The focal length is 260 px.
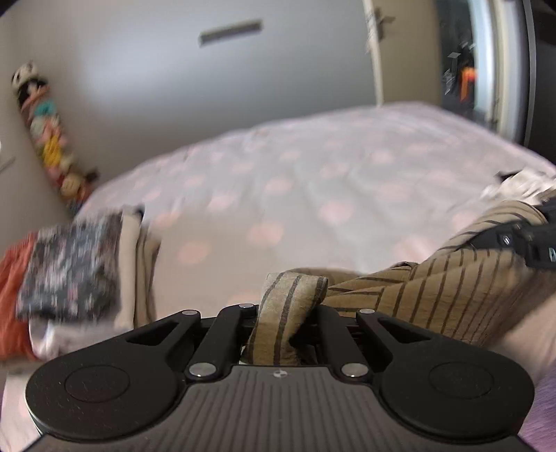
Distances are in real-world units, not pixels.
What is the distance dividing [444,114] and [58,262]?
1.36 metres

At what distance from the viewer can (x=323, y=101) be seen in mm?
1621

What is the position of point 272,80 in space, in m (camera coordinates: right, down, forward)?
(-0.039, -1.009, 1.484)

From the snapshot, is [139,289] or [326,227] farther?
[326,227]

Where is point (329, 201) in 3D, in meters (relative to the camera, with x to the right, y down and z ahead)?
(0.106, -0.065, 0.523)

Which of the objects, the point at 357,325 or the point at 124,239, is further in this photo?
the point at 124,239

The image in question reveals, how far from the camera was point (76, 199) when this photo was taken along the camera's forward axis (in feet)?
4.61

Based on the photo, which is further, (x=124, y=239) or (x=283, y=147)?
(x=283, y=147)

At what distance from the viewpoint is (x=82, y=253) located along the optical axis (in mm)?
330

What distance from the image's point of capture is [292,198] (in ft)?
1.83

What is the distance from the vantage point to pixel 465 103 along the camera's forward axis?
2378 mm

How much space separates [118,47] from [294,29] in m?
1.17

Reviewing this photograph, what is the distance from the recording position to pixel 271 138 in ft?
2.86

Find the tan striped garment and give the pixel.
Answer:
(462, 291)

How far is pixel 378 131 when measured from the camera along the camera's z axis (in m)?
0.78

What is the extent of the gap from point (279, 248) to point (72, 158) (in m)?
1.75

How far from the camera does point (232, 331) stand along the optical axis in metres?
0.08

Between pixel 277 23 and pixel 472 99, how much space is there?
2.64 meters
